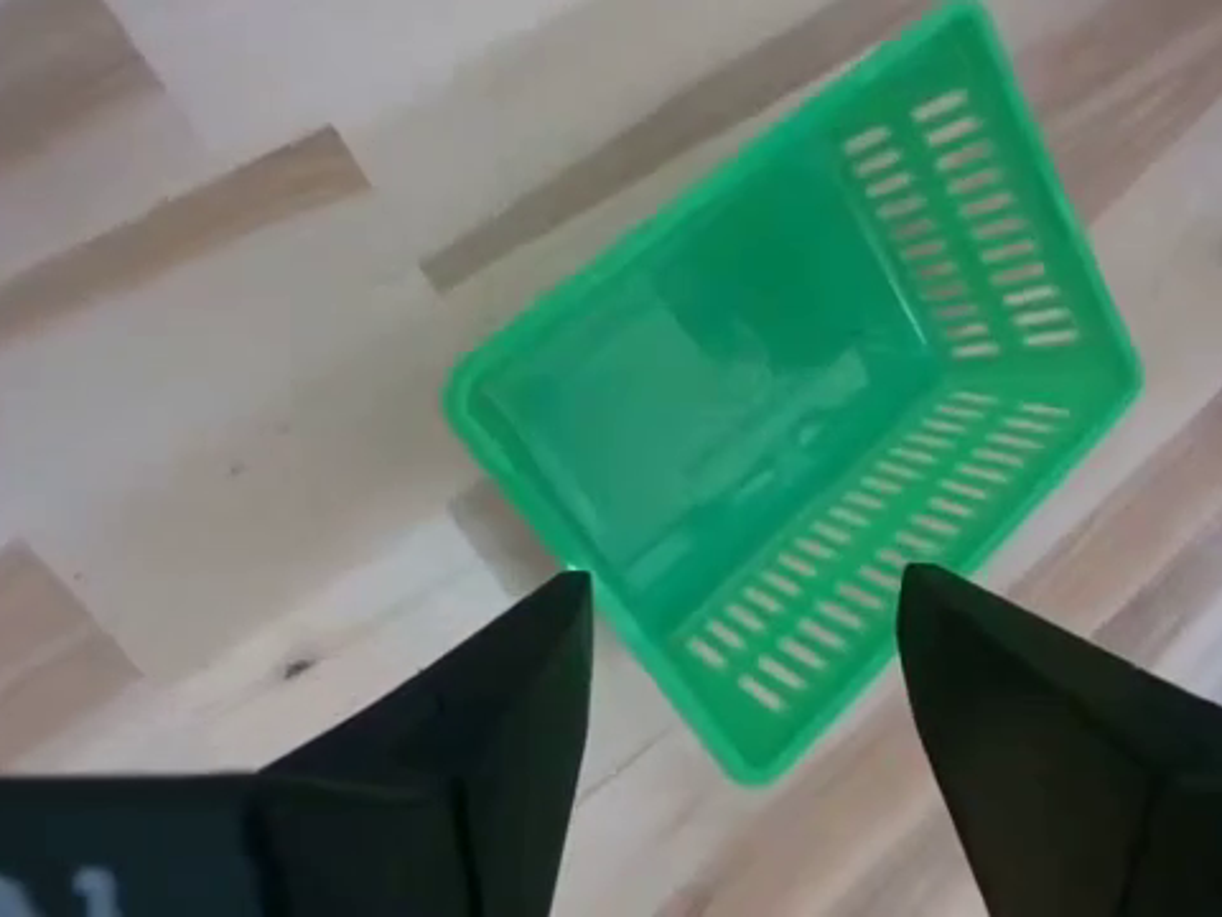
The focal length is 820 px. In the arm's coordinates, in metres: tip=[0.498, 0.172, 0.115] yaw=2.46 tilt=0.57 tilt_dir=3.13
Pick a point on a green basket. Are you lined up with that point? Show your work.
Green basket: pixel (785, 408)
Spot straight below the gripper: (497, 524)
Error right in the image ≈ 0.088 m
Error up in the image ≈ 0.033 m
Image right, in the arm's axes = (cos(yaw), sin(yaw)) = (cos(2.46), sin(2.46)) = (-0.777, 0.630)
Image up, in the arm's axes = (-sin(yaw), cos(yaw)) = (-0.630, -0.777)
Move = error right × image right + error up × image up = 0.088 × (-0.777, 0.630) + 0.033 × (-0.630, -0.777) = (-0.089, 0.030) m
New position = tip + move = (0.498, 0.172) + (-0.089, 0.030) = (0.409, 0.202) m
Distance to move = √((-0.089)² + 0.030²) = 0.094 m
Lined up (within 0.02 m)? 0.094 ≥ 0.02, so no
